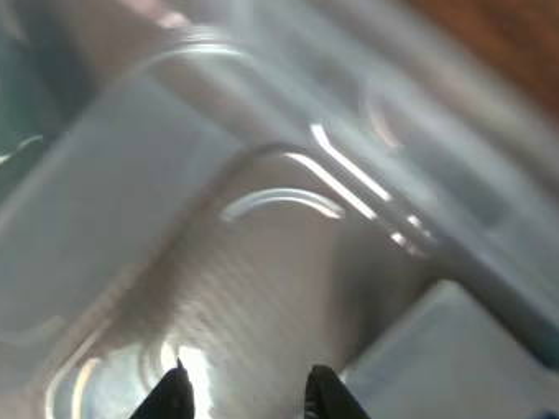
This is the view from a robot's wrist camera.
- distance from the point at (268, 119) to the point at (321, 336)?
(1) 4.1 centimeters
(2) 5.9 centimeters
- 2
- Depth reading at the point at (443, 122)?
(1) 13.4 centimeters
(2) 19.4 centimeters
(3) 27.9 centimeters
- 1
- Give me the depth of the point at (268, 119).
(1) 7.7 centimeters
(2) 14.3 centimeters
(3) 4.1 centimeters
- 2
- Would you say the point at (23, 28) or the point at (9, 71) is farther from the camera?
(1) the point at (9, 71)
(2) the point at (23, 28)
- 2
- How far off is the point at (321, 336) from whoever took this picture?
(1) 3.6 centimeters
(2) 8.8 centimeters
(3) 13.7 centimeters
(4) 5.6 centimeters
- 3
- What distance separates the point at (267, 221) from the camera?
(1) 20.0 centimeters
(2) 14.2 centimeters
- 2
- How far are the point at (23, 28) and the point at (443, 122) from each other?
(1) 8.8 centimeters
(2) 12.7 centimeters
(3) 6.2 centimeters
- 2
